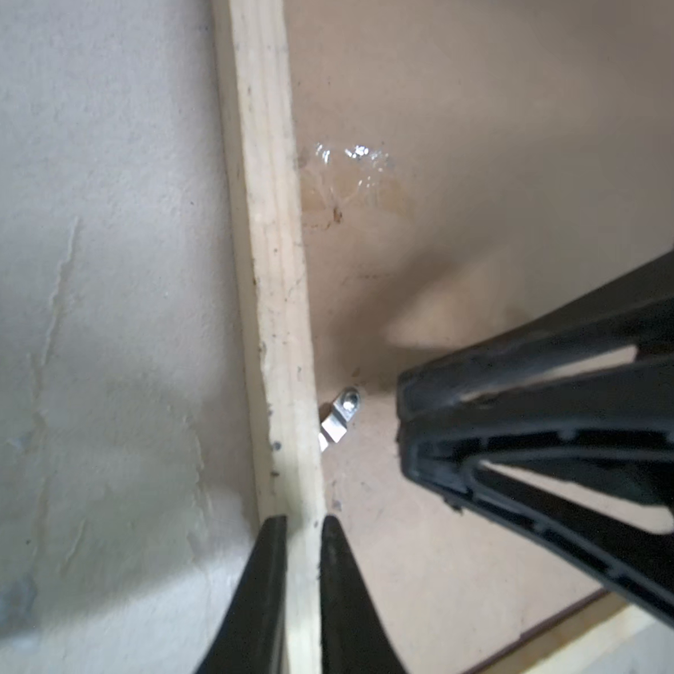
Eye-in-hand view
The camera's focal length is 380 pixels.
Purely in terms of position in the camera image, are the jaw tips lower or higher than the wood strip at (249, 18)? In the camera image, the jaw tips appear lower than the wood strip at (249, 18).
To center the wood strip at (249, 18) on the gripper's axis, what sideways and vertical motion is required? The gripper should go 1.2 cm left and 10.8 cm up.
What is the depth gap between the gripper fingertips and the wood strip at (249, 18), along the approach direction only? 5.6 cm along the approach axis.
